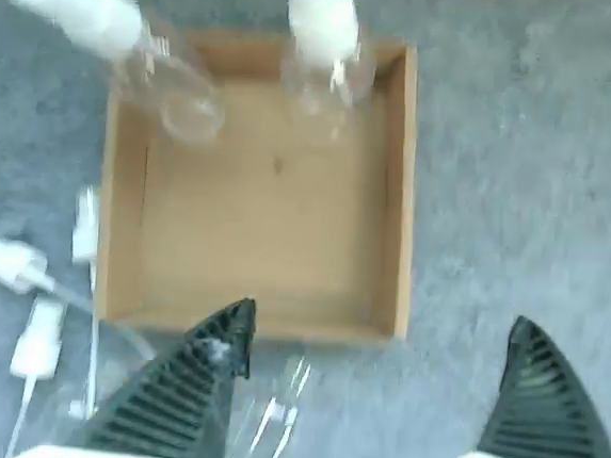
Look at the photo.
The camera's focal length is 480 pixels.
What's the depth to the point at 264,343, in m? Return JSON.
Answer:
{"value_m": 0.273}
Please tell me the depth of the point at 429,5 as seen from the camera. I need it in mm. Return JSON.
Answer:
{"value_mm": 279}
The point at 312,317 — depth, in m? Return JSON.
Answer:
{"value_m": 0.269}
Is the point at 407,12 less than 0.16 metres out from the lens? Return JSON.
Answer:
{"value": false}
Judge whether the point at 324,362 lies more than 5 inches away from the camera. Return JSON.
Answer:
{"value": true}
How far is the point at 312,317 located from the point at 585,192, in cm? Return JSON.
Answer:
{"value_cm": 16.8}
